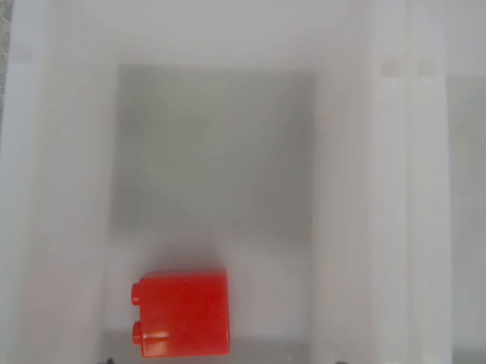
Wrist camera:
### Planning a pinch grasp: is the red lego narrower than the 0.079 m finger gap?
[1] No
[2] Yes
2

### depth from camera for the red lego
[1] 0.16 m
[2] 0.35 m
1

